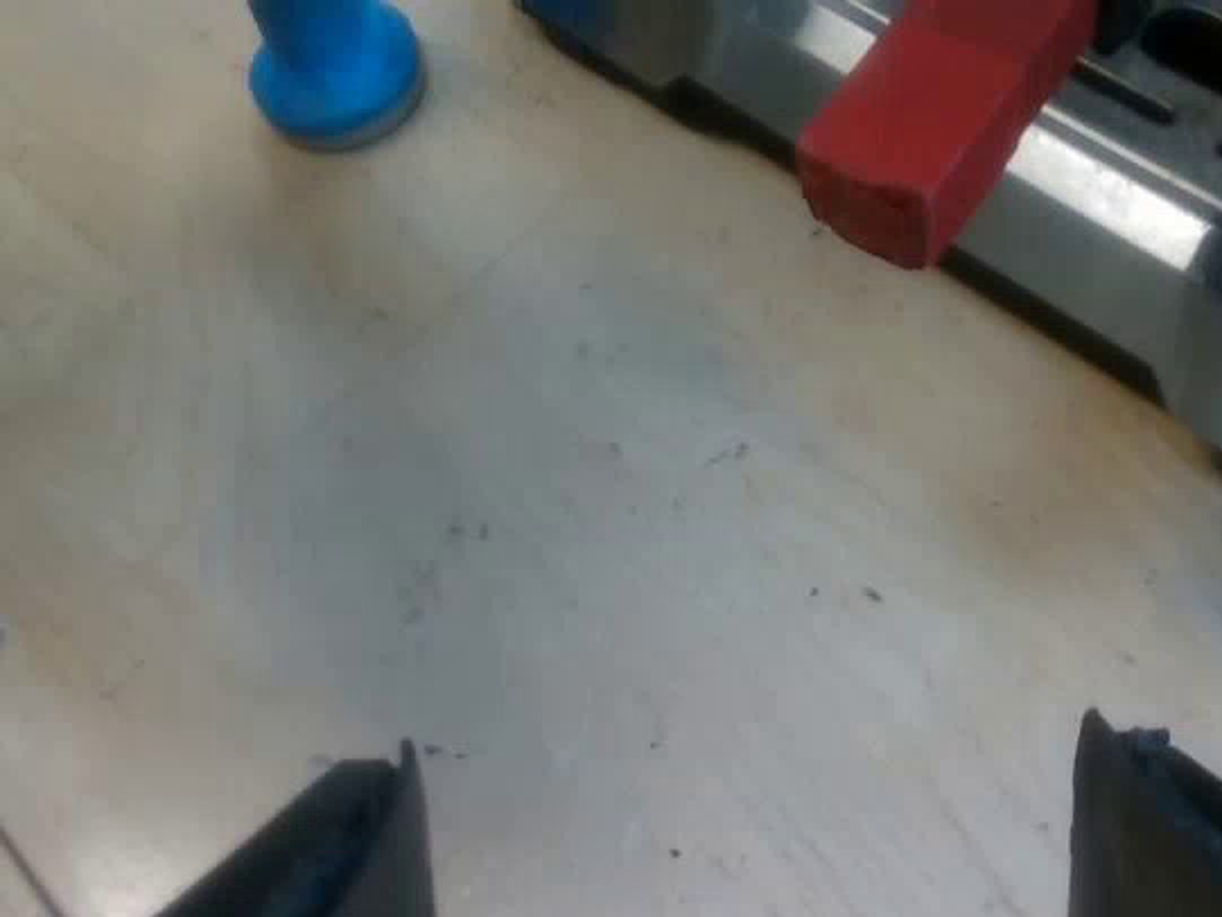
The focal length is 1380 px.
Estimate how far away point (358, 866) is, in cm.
10.1
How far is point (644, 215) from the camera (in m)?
0.381
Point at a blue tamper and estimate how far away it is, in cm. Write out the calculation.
Location: (335, 68)
Edge pixels: (249, 75), (425, 75)
Size in the image = 425 - 249 = 176 px
Real size ≈ 5.1 cm
Depth = focal length × real size / size in the image = 1380 × 5.1 / 176 = 40.0 cm
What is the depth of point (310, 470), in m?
0.356
